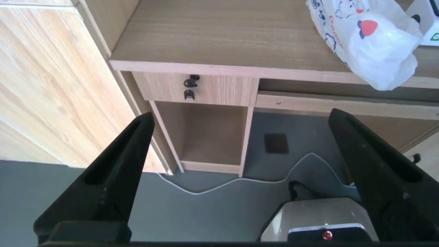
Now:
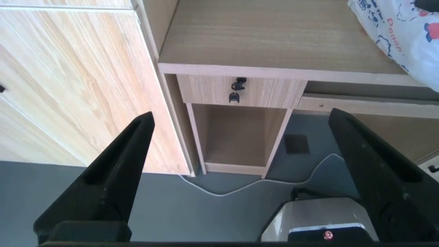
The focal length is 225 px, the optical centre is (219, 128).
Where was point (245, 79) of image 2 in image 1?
[198, 77]
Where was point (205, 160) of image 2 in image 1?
[181, 159]
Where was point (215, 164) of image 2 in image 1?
[192, 162]
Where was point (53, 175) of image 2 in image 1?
[31, 173]
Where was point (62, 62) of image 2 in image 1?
[17, 59]
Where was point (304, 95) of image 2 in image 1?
[259, 92]
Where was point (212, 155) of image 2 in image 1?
[188, 153]
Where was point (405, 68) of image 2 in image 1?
[348, 65]
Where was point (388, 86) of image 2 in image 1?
[342, 84]
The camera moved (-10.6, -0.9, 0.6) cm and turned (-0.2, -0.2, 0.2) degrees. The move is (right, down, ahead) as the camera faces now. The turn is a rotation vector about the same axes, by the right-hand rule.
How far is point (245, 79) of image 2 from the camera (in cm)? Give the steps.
In image 1: (198, 77)
Lens distortion: small
Without the rotation = (198, 77) rotated by (0.2, 0.2, -0.2) degrees = (199, 76)
Disparity in x = 199 − 245 = -46 px
Pixels from centre = 199 − 219 = -20 px
Depth = (focal length × move right − pixels from centre × move ahead) ÷ disparity = (225 × (-10.6) − (-20) × 0.6) ÷ (-46) = (-2385 − (-12)) ÷ (-46) = -2373 ÷ (-46) = 51.6 cm
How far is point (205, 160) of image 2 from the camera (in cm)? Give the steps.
In image 1: (181, 159)
Lens distortion: small
Without the rotation = (181, 159) rotated by (0.2, 0.2, -0.2) degrees = (182, 158)
Disparity in x = 182 − 205 = -23 px
Pixels from centre = 182 − 219 = -37 px
Depth = (focal length × move right − pixels from centre × move ahead) ÷ disparity = (225 × (-10.6) − (-37) × 0.6) ÷ (-23) = (-2385 − (-22.2)) ÷ (-23) = -2362.8 ÷ (-23) = 102.7 cm
